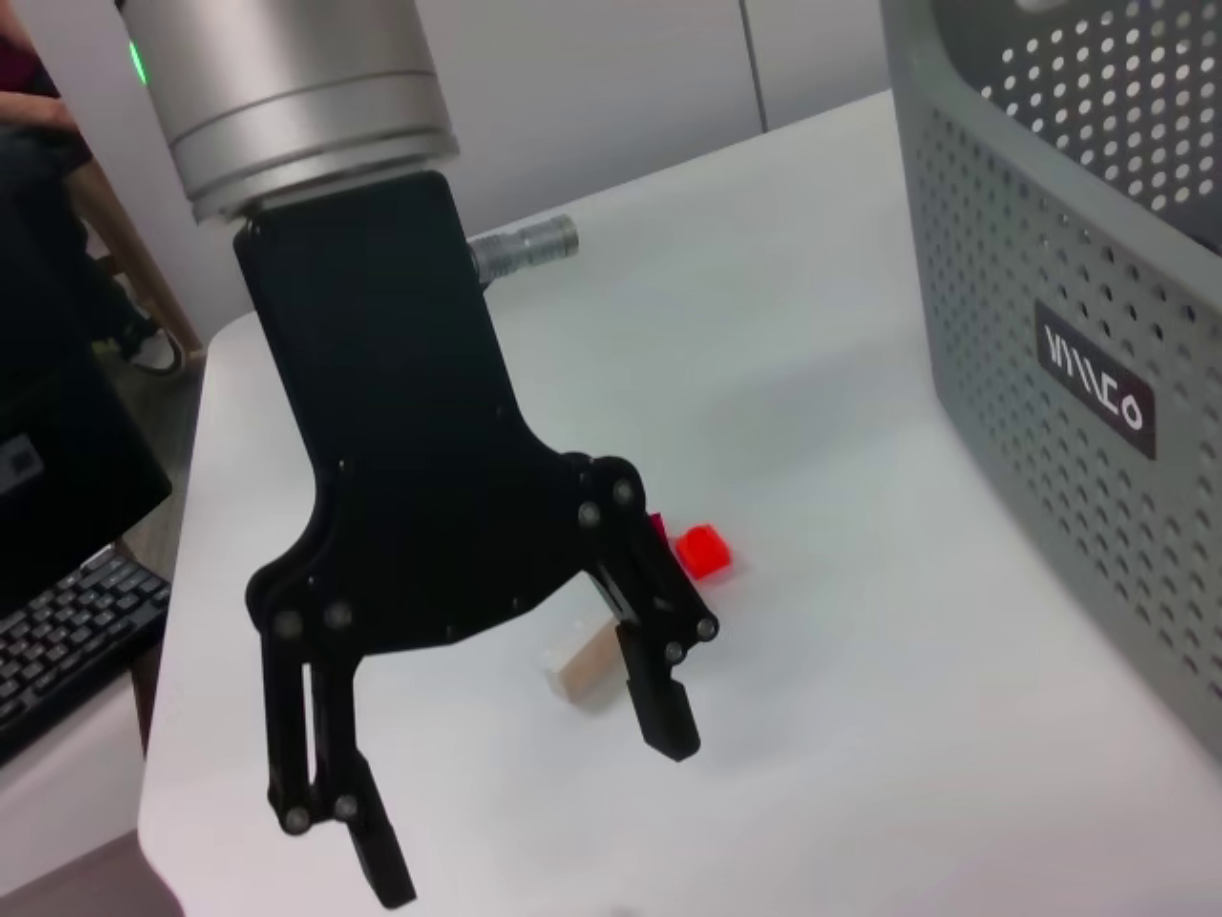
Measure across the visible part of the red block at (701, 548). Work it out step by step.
Actual span ≈ 2.0 cm
Edge pixels: (690, 528), (716, 574)
Span in pixels = sqrt((716 - 690)^2 + (574 - 528)^2) = 53 px
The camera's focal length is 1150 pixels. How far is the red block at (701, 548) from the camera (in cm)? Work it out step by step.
Depth = focal length * actual span / span in pixels = 1150 * 2.0 / 53 = 43.4 cm
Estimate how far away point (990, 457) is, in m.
0.392
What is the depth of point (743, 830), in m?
0.341
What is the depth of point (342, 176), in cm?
22.4
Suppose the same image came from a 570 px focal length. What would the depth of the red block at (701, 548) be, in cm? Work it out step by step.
Depth = focal length * actual span / span in pixels = 570 * 2.0 / 53 = 21.5 cm
